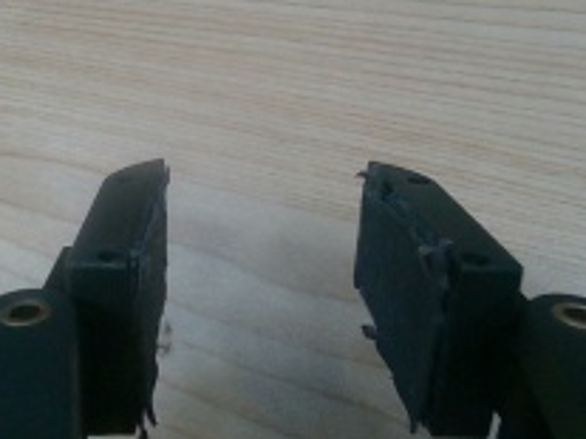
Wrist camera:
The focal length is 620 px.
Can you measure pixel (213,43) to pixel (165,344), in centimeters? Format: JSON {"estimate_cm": 9.0}
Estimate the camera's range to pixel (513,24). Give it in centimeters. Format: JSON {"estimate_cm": 17.4}
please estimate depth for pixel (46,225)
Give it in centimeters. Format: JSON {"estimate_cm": 14.1}
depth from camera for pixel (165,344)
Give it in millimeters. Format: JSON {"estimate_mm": 125}
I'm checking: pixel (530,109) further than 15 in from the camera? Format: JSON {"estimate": false}
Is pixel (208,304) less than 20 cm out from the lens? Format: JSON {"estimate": true}
